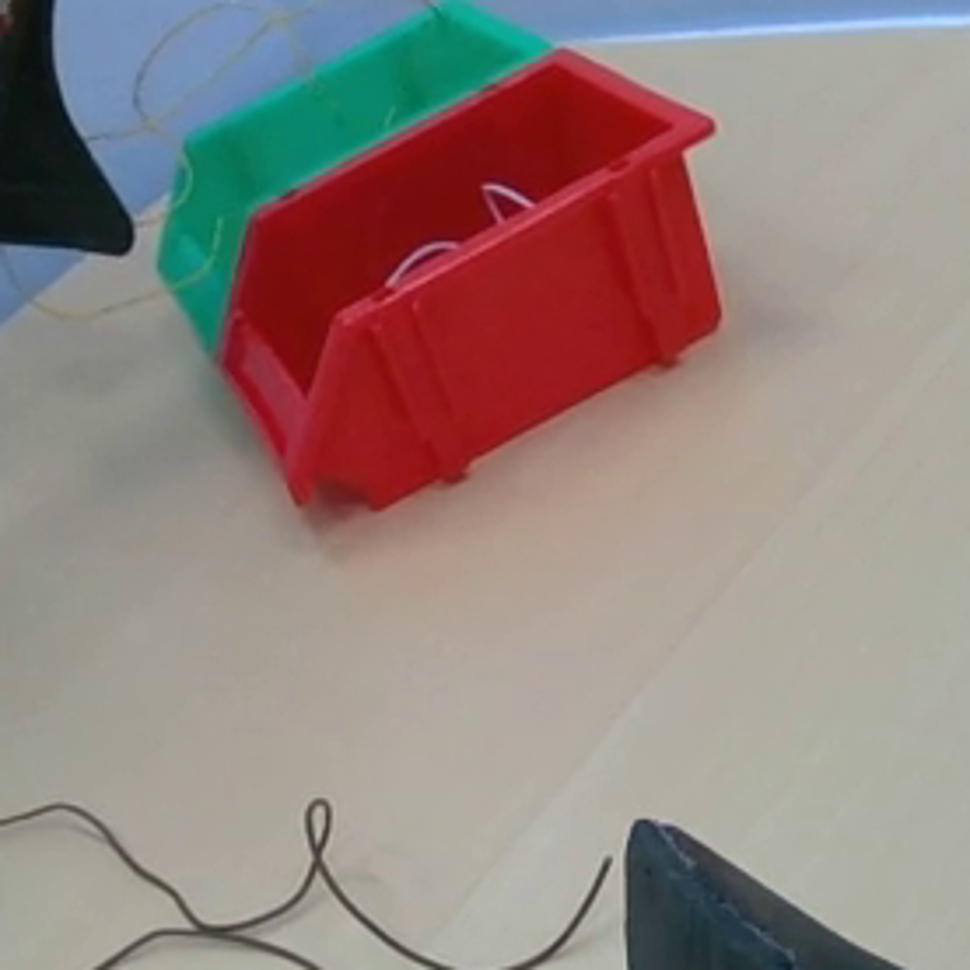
To fit around the red plastic bin seen at (379, 379), the fingers should spread 18 cm.
As the crow flies, the green bin seen at (449, 50) to the red plastic bin seen at (379, 379) is 25 cm.
The distance between the lens and the green bin seen at (449, 50) is 63 cm.
